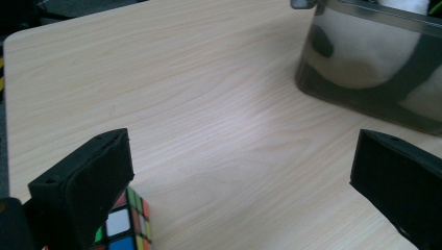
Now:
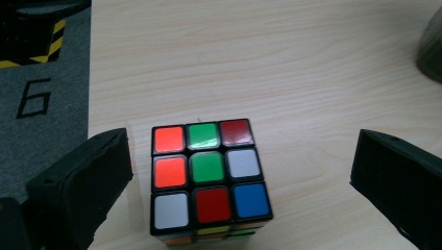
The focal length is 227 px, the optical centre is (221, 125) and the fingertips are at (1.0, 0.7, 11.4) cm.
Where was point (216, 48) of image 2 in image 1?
[125, 99]
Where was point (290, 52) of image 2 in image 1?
[191, 91]
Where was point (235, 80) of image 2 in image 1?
[141, 129]
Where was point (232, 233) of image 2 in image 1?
out of view
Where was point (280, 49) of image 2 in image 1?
[182, 89]
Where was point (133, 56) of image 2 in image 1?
[50, 123]
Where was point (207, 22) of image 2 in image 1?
[118, 74]
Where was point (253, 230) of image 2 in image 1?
out of view
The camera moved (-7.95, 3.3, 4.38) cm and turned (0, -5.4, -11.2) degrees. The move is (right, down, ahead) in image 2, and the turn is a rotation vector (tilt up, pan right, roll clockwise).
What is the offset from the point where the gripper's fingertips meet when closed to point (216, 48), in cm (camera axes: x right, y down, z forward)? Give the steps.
Same point in image 1: (125, 99)
Lens distortion: small
Corrected for the turn = (125, 99) rotated by (0, 5.4, 11.2) degrees = (156, 84)
Parallax in x = 156 - 216 = -60 px
Pixels from centre = 156 - 221 = -65 px
Depth = (focal length · move right - pixels from centre · move ahead) / parallax = (227 · (-7.95) - (-65) · 4.38) / (-60) = (-1804.65 - (-284.7)) / (-60) = -1519.95 / (-60) = 25.3 cm
Right of the camera = (x - centre x) · depth / focal length = (216 - 221) · 25.3 / 227 = -0.6 cm
Down from the camera = (y - centre y) · depth / focal length = (48 - 125) · 25.3 / 227 = -8.6 cm
From the fingertips = (right, down, depth) - fingertips = (-0.6, -8.6, 25.3) - (1.0, 0.7, 11.4) = (-1.6, -9.3, 13.9) cm
Is that point where the fingertips would close? no
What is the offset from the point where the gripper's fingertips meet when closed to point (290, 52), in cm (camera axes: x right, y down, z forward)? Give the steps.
Same point in image 1: (191, 91)
Lens distortion: small
Corrected for the turn = (191, 91) rotated by (0, 5.4, 11.2) degrees = (220, 88)
Parallax in x = 220 - 290 = -70 px
Pixels from centre = 220 - 221 = -1 px
Depth = (focal length · move right - pixels from centre · move ahead) / parallax = (227 · (-7.95) - (-1) · 4.38) / (-70) = (-1804.65 - (-4.38)) / (-70) = -1800.27 / (-70) = 25.7 cm
Right of the camera = (x - centre x) · depth / focal length = (290 - 221) · 25.7 / 227 = 7.8 cm
Down from the camera = (y - centre y) · depth / focal length = (52 - 125) · 25.7 / 227 = -8.3 cm
From the fingertips = (right, down, depth) - fingertips = (7.8, -8.3, 25.7) - (1.0, 0.7, 11.4) = (6.8, -9.0, 14.3) cm
Is that point where the fingertips would close? no
